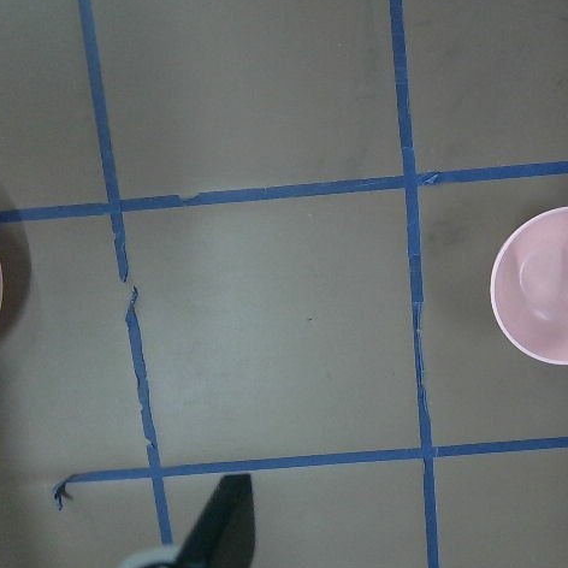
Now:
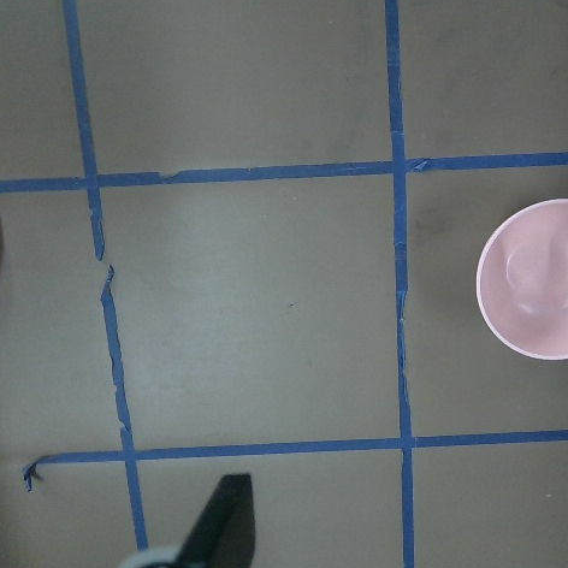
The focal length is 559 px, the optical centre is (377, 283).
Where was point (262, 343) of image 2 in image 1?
[283, 358]
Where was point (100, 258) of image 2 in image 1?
[124, 280]
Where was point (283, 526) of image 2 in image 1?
[308, 539]
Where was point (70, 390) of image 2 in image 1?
[97, 409]
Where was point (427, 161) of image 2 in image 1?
[438, 175]
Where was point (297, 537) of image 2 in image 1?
[322, 549]
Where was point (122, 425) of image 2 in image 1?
[148, 442]
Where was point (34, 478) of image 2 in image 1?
[64, 497]
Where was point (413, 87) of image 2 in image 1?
[421, 103]
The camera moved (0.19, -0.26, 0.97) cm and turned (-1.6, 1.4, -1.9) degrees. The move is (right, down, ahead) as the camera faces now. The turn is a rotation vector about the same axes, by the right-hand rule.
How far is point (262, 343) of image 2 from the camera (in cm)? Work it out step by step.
Match in image 1: (283, 358)
Lens distortion: small
Without the rotation = (283, 358) rotated by (1.6, -1.4, 1.9) degrees = (267, 339)
Shift in x = 267 - 262 = 5 px, too small to triangulate
Depth by eye ≈ 46.8 cm
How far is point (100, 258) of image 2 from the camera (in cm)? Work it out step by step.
Match in image 1: (124, 280)
Lens distortion: small
Without the rotation = (124, 280) rotated by (1.6, -1.4, 1.9) degrees = (108, 256)
Shift in x = 108 - 100 = 8 px, too small to triangulate
Depth by eye ≈ 45.1 cm
